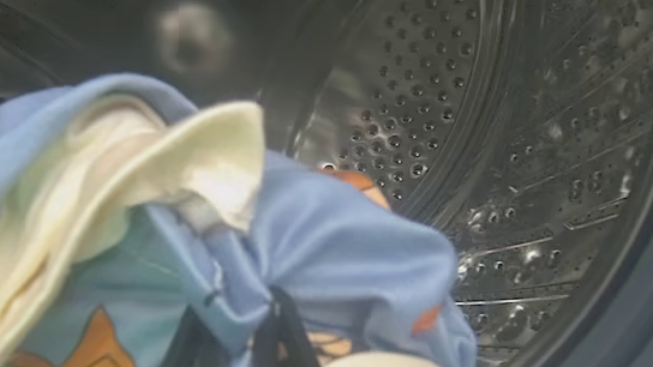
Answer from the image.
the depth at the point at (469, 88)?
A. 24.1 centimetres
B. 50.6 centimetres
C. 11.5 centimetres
B

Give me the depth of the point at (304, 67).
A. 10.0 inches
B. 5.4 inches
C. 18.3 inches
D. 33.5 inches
C

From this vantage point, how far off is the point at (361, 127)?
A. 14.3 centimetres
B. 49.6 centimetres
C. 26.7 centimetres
B

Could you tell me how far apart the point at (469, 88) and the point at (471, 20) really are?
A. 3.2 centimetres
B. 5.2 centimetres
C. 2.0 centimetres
B

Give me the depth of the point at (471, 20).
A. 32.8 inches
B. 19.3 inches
B

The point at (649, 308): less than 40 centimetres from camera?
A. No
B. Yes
B

